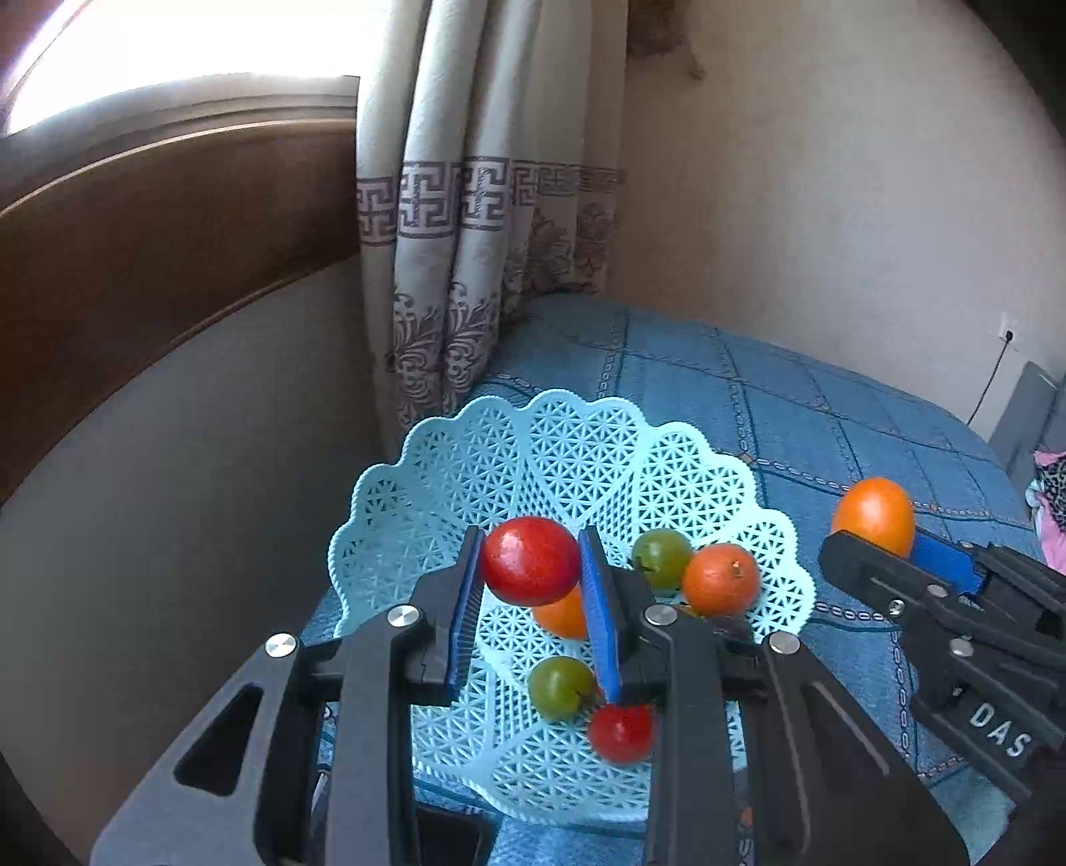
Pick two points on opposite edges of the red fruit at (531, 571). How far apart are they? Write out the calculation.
Real size ≈ 2.6 cm
Endpoints: (531, 516), (531, 606)
Size in the image = 606 - 516 = 90 px
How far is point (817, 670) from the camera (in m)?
0.053
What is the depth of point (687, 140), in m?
0.809
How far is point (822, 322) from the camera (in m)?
0.957
